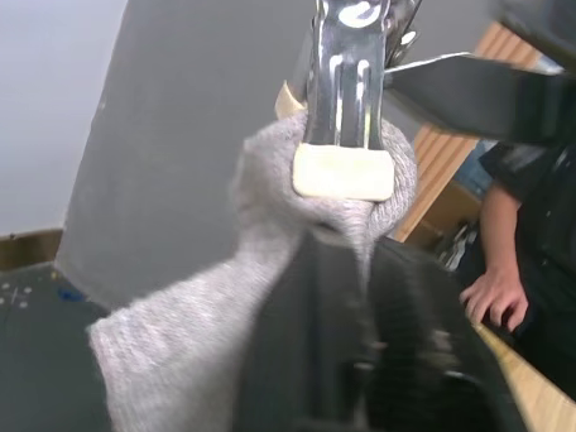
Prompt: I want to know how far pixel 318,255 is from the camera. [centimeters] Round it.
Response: 8 cm

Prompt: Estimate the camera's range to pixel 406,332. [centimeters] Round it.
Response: 7 cm

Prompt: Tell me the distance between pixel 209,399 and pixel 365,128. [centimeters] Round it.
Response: 6 cm

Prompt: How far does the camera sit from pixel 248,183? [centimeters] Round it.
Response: 11 cm

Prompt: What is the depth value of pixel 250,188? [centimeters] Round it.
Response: 11 cm

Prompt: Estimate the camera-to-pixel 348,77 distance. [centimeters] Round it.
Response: 11 cm

